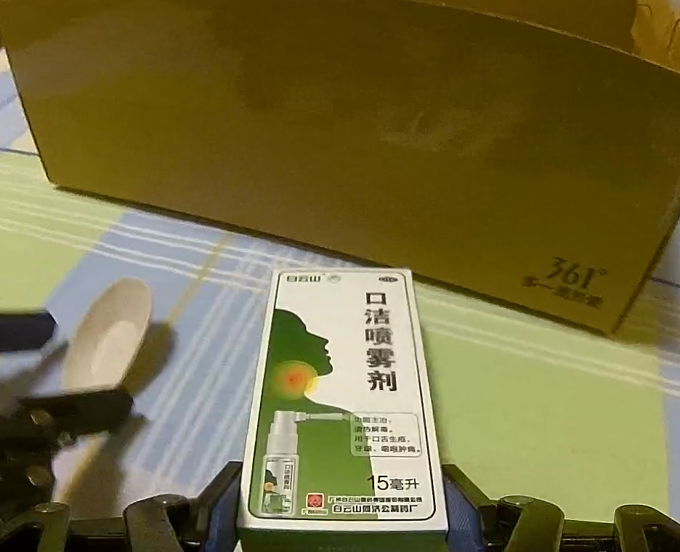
the surface at <580, 396> → the surface at <471, 441> length ... 5.5 cm
distance camera to the surface at <28, 157> ... 33.2 cm
the surface at <338, 349> distance from viewpoint ... 15.7 cm
the surface at <471, 441> or the surface at <104, 257> in front ... the surface at <471, 441>
